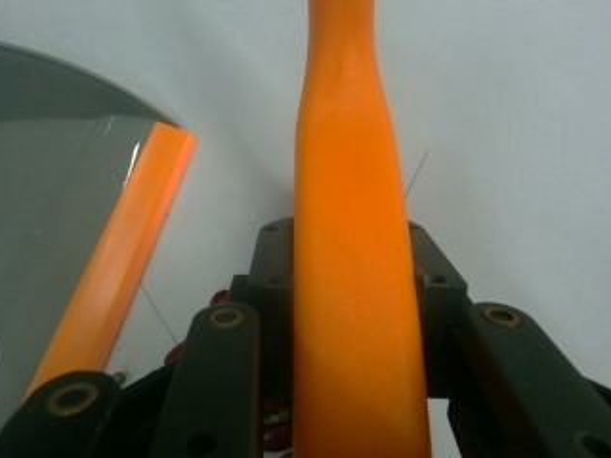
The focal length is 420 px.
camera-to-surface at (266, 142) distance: 166 mm
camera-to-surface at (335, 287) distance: 76 mm
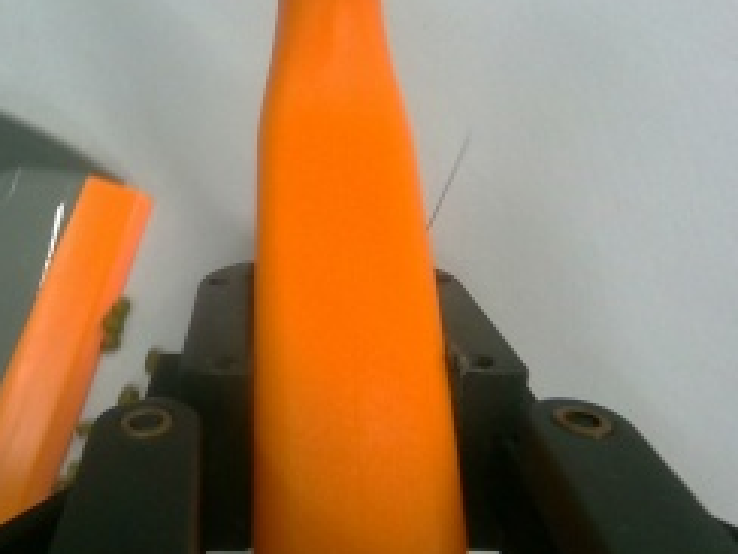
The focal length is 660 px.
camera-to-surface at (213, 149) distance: 168 mm
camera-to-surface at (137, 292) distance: 150 mm
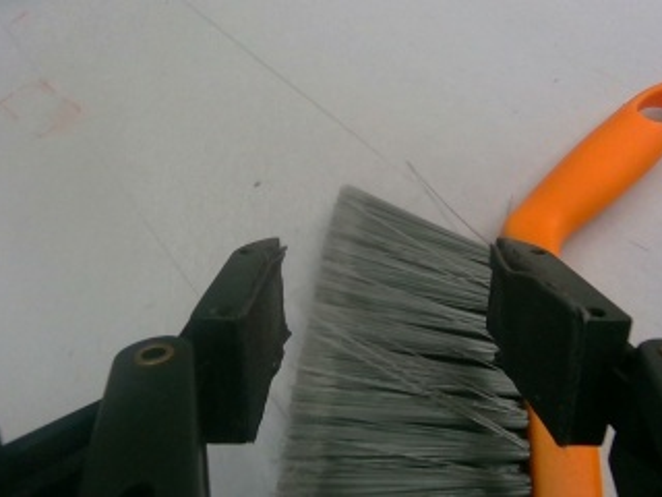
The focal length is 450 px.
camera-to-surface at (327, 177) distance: 186 mm
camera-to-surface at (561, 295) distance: 72 mm
